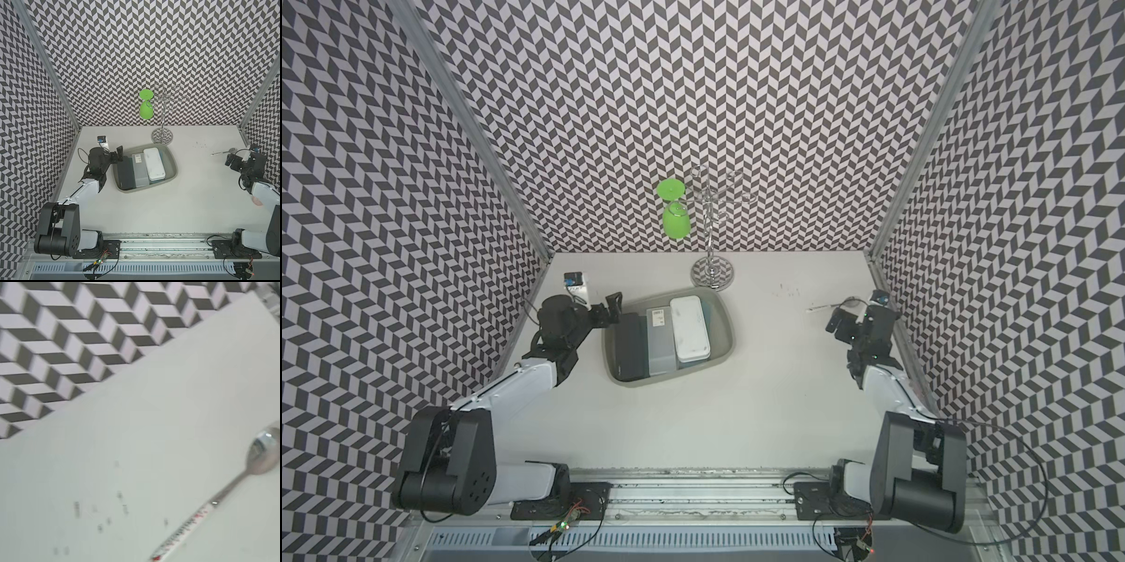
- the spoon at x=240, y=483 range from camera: 30.1cm
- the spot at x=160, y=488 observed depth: 35.3cm
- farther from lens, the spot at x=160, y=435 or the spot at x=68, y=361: the spot at x=68, y=361
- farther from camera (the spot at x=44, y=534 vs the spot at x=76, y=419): the spot at x=76, y=419
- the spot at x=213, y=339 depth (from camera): 41.8cm
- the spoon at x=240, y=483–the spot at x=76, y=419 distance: 26.3cm
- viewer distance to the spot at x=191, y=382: 40.3cm
